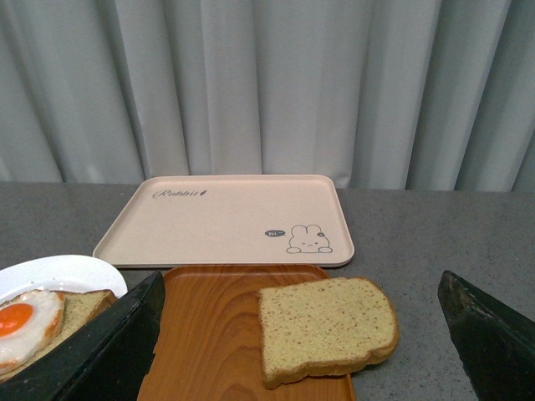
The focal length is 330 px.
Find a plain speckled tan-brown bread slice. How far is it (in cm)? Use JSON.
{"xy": [325, 327], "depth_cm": 34.5}
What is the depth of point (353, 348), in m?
0.321
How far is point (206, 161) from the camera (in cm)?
66.3
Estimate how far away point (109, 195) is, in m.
0.643
